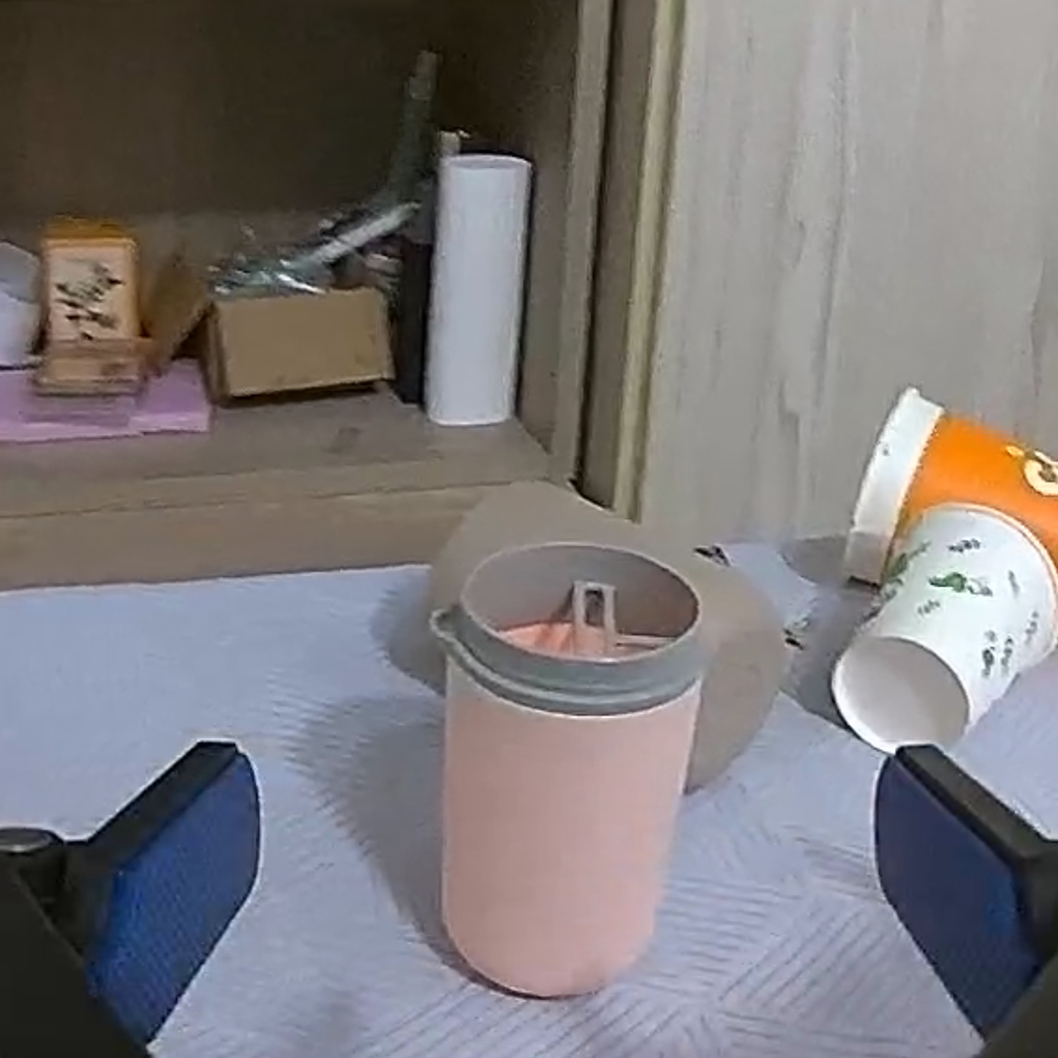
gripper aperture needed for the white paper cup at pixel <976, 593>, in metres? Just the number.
0.06
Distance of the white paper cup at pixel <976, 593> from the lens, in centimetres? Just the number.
47
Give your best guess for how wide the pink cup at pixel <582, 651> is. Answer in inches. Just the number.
2
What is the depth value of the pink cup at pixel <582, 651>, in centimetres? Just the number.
34
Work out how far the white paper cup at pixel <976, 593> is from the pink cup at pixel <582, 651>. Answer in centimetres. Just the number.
19
